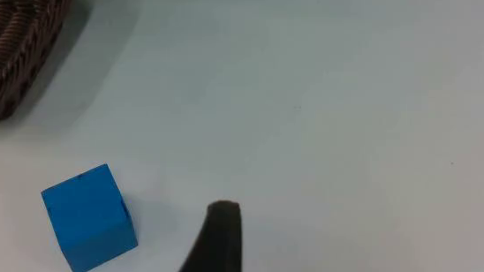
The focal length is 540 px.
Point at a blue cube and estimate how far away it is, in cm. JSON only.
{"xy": [87, 212], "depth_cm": 37.3}
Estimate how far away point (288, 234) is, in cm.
41.0
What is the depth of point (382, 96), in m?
0.49
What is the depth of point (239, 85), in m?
0.51
